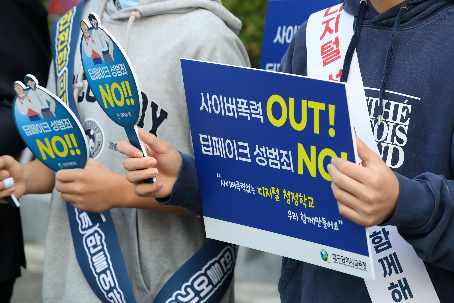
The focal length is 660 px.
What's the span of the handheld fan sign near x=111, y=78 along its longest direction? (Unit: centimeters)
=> 27.9 cm
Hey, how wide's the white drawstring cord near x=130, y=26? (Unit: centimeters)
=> 0.8 cm
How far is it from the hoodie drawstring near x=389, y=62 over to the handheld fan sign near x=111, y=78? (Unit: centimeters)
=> 42.6 cm
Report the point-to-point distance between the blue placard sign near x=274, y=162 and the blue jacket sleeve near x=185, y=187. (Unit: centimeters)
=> 18.5 cm
